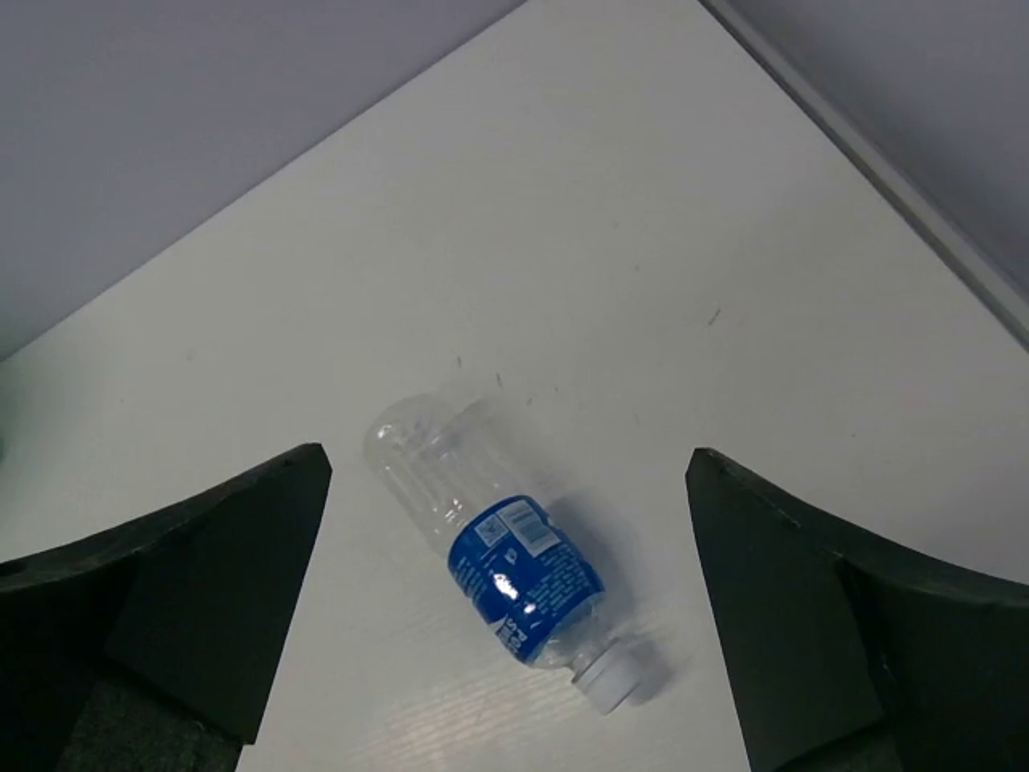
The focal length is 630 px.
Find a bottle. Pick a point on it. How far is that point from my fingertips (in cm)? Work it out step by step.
Where the fingertips would meet: pixel (504, 462), depth ≈ 14.9 cm
Bottle: pixel (534, 587), depth ≈ 31.7 cm
Forward = object depth − fingertip depth = 31.7 − 14.9 = 16.8 cm
Right of the fingertips ≈ 0.9 cm
Down from the fingertips ≈ 8.5 cm
Straight-line distance = √(forward² + right² + down²) = √(16.8² + 0.9² + 8.5²) = 18.8 cm
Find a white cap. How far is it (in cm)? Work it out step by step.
Position in the image: (613, 676)
Edge pixels: (588, 699), (632, 658)
Span in the image = √((632 − 588)² + (699 − 658)²) = 60 px
Real span ≈ 2.9 cm
Distance = focal length × real span ÷ span in the image = 630 × 2.9 ÷ 60 = 30.4 cm
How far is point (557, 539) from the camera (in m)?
0.338
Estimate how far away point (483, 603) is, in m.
0.330
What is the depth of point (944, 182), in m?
0.385
